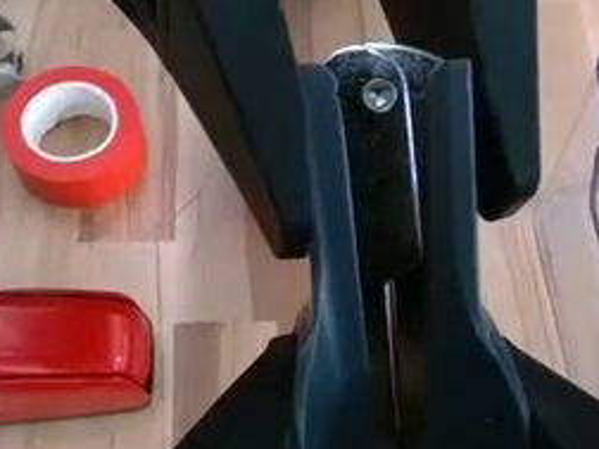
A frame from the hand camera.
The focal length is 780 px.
Is the orange tape roll seen at x=89, y=176's width under 3 cm?
=> No.
the depth at the orange tape roll seen at x=89, y=176? [cm] Answer in a sentence.
=> The depth is 33.6 cm.
